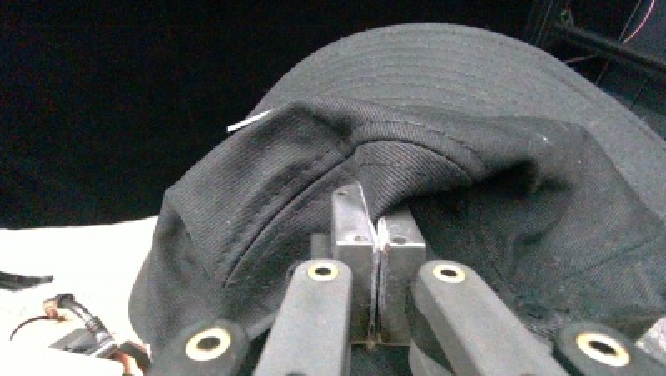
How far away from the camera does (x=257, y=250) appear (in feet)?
0.36

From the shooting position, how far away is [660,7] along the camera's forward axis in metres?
1.06

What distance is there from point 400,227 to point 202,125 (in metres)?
1.07

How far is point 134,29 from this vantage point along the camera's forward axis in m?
0.86

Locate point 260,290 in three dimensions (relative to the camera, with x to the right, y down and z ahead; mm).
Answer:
(-23, 33, 115)

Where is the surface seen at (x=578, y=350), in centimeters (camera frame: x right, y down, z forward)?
(3.6, 2.4, 5.3)

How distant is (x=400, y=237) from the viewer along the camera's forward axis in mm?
81

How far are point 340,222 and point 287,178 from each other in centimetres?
3.1

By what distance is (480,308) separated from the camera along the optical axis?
6.2 cm

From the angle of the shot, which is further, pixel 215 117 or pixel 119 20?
pixel 215 117

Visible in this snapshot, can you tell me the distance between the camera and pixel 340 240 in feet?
0.26

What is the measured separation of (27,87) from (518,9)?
55.55 inches

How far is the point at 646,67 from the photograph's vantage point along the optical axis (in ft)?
3.40

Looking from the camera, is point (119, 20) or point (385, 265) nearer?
point (385, 265)

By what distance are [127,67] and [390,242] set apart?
1033 millimetres

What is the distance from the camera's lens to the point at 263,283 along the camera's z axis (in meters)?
0.12

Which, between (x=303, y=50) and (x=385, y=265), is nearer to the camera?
(x=385, y=265)

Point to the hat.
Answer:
[475,153]
